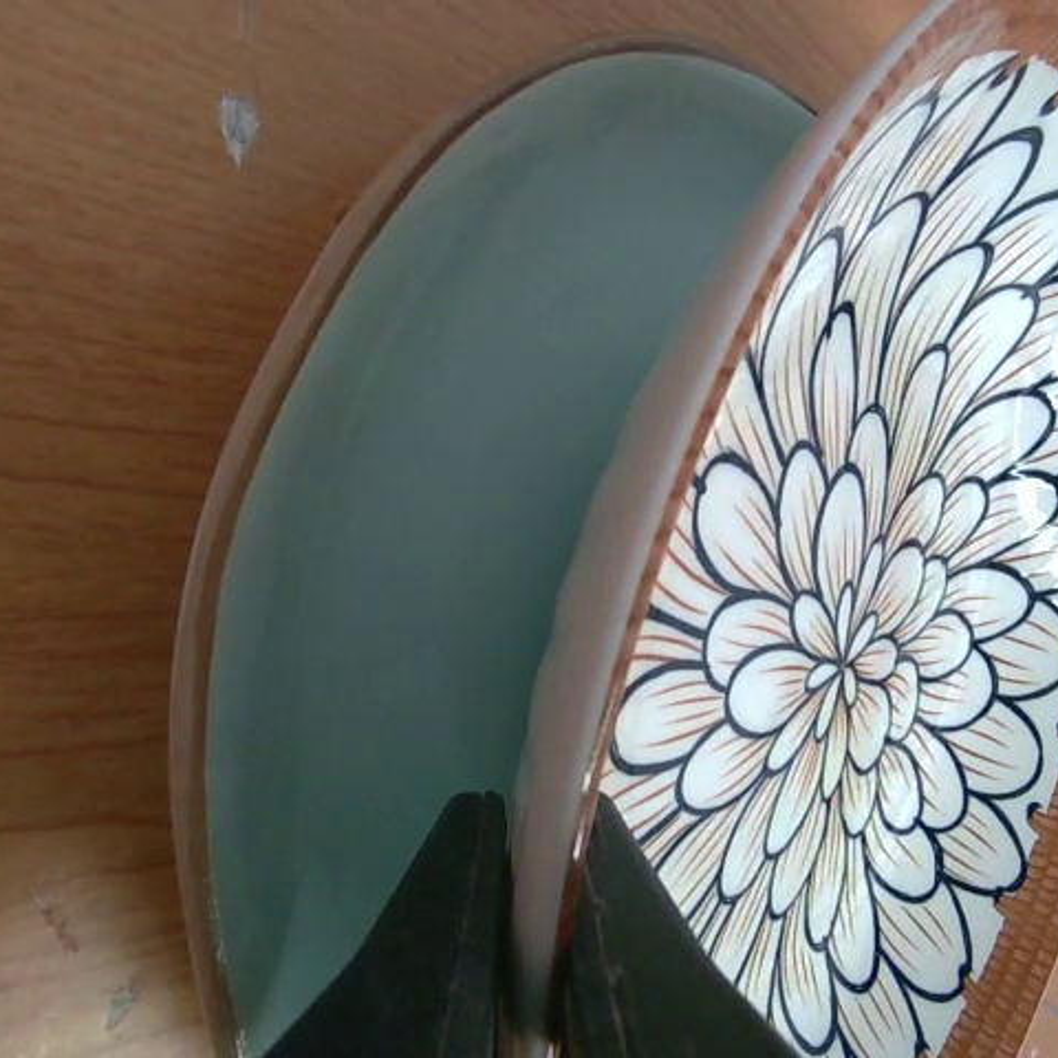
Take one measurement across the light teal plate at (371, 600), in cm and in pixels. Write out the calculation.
Real size ≈ 15.5 cm
Edge pixels: (202, 986), (621, 53)
Size in the image = √((621 - 202)² + (986 - 53)²) = 1023 px
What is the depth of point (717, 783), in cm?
13.9
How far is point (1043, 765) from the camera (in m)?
0.193
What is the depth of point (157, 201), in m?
0.101
